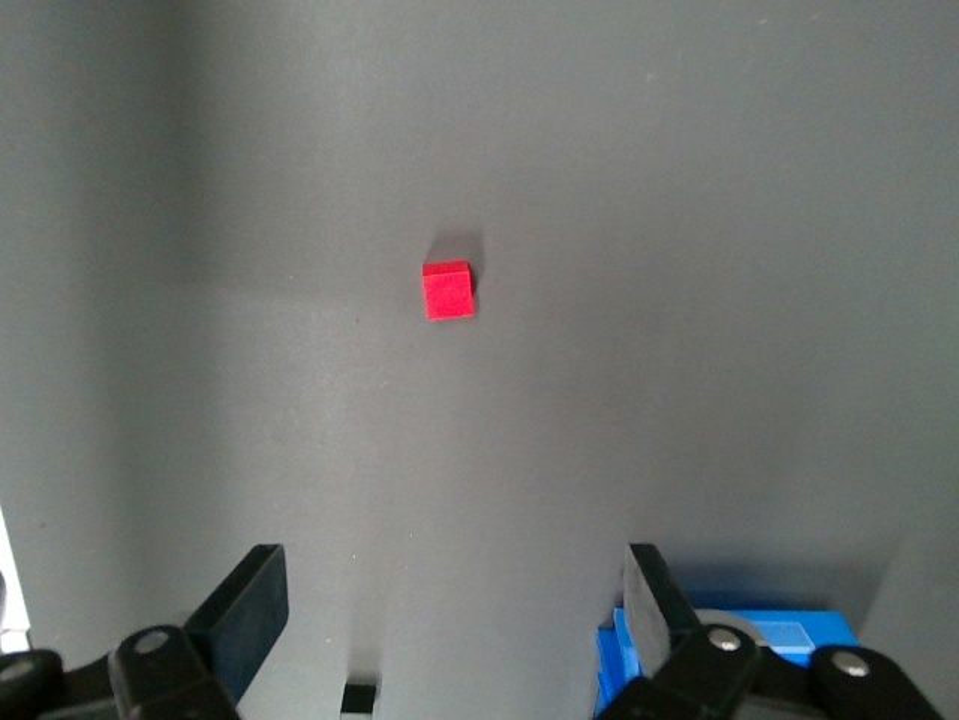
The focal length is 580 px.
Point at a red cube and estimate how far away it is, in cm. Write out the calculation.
Pixel: (447, 281)
Endpoints: (425, 292), (471, 287)
Span in the image = sqrt((471 - 425)^2 + (292 - 287)^2) = 46 px
Real span ≈ 3.5 cm
Distance from the camera = focal length * real span / span in the image = 580 * 3.5 / 46 = 44.1 cm
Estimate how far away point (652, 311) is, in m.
0.496
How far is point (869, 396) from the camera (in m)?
0.550
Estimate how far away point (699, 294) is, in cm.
49.3
